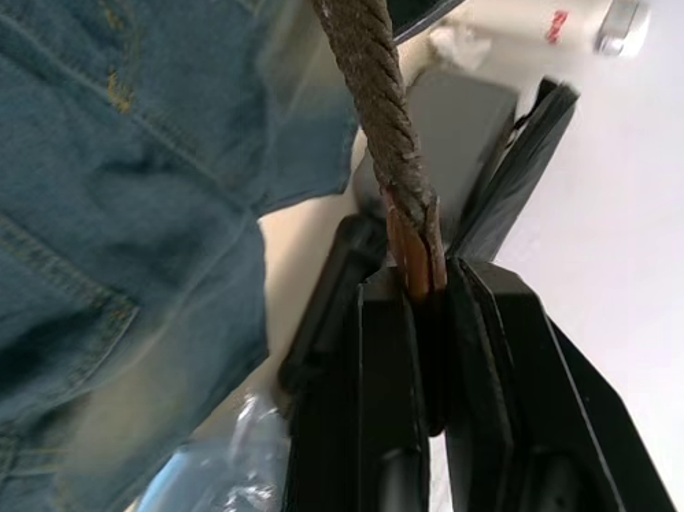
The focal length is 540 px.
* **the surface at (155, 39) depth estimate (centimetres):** 26.2
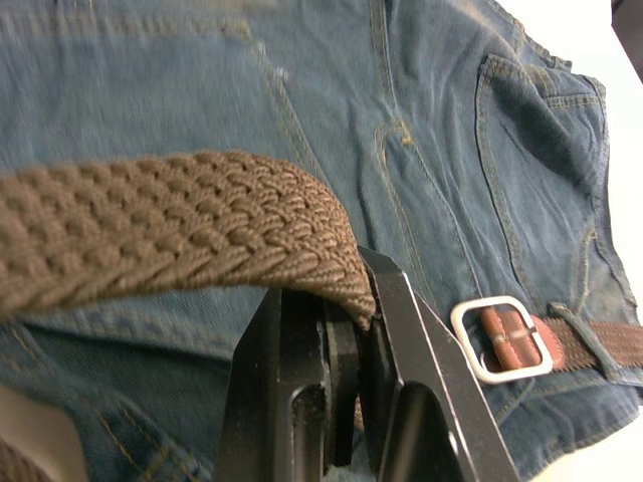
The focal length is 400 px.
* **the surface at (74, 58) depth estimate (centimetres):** 17.9
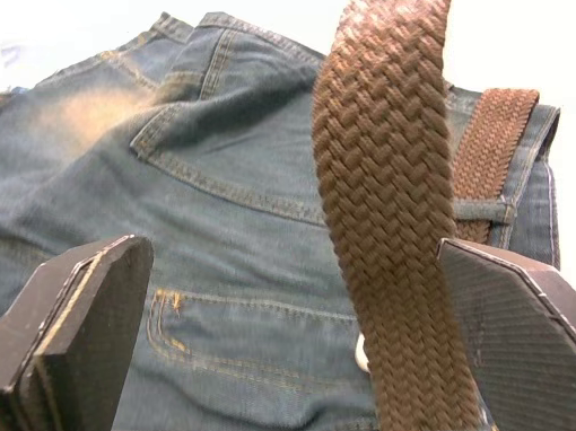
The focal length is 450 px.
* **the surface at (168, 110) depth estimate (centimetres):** 35.7
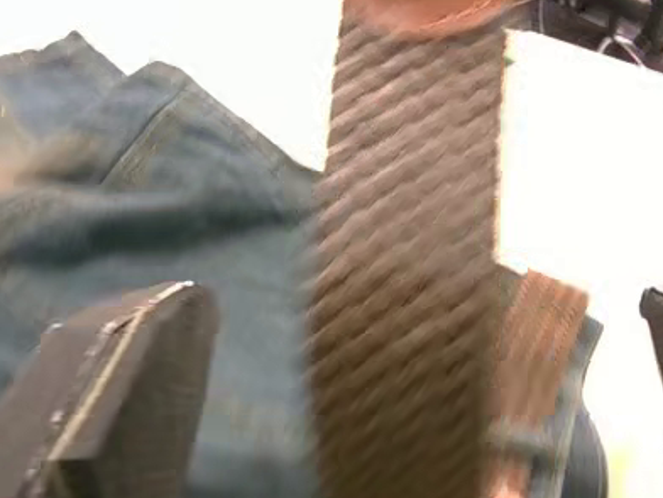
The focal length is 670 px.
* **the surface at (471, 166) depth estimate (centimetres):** 10.0
